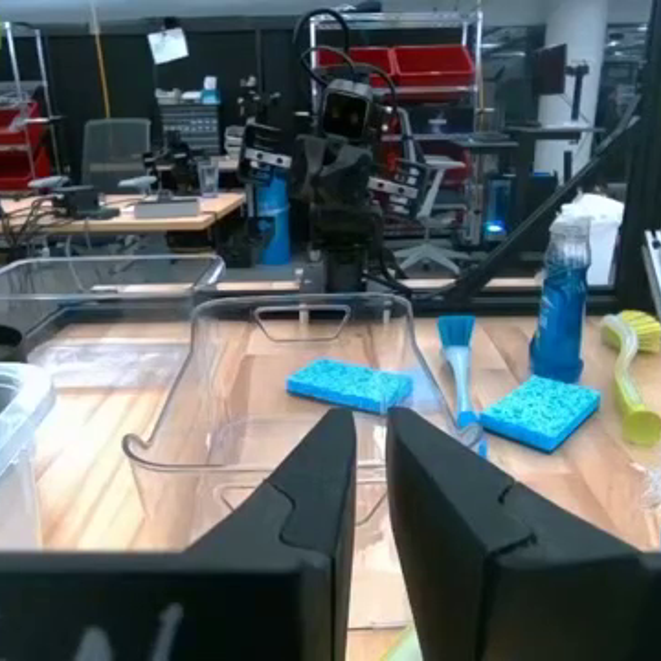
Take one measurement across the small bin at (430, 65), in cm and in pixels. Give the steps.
Physical span ~ 55.7 cm
Edges: (396, 67), (473, 64)
Span in the image = sqrt((473 - 396)**2 + (67 - 64)**2) = 77 px
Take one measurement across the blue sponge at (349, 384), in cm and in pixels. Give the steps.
Physical span ~ 10.9 cm
Edges: (294, 373), (407, 397)
Span in the image = sqrt((407 - 294)**2 + (397 - 373)**2) = 116 px
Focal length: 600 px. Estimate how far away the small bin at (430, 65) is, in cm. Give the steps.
Distance = focal length * physical span / span in the image = 600 * 55.7 / 77 = 434.0 cm
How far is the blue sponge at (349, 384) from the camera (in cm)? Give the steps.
Distance = focal length * physical span / span in the image = 600 * 10.9 / 116 = 56.4 cm
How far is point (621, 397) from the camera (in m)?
0.502
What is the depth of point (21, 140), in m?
4.330
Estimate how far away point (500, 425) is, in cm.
47.5
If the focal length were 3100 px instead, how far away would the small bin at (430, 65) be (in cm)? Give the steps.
Distance = focal length * physical span / span in the image = 3100 * 55.7 / 77 = 2242.5 cm
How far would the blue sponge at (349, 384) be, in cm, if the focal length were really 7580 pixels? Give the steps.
Distance = focal length * physical span / span in the image = 7580 * 10.9 / 116 = 712.3 cm
